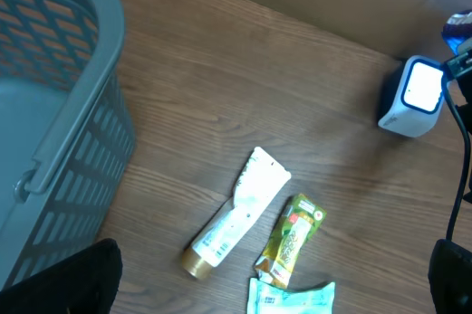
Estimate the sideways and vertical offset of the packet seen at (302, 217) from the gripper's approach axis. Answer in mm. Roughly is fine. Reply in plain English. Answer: It's 47 millimetres right and 210 millimetres down in the gripper's frame.
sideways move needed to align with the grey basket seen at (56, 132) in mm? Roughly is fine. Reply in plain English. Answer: 139 millimetres left or so.
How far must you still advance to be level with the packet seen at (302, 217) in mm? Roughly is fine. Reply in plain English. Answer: It's 282 millimetres.
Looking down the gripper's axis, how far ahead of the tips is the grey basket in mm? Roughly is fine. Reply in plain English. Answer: Roughly 105 millimetres ahead of the tips.
